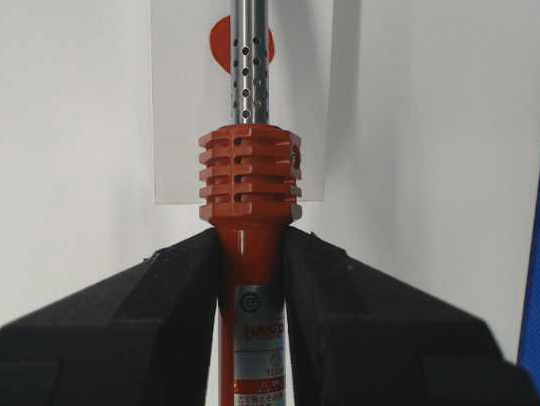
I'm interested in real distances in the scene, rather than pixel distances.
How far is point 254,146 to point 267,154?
approx. 0.004 m
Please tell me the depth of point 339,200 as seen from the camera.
approx. 0.239 m
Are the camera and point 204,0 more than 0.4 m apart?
no
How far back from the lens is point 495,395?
approx. 0.072 m
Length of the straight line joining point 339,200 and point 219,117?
approx. 0.058 m
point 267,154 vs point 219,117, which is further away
point 219,117
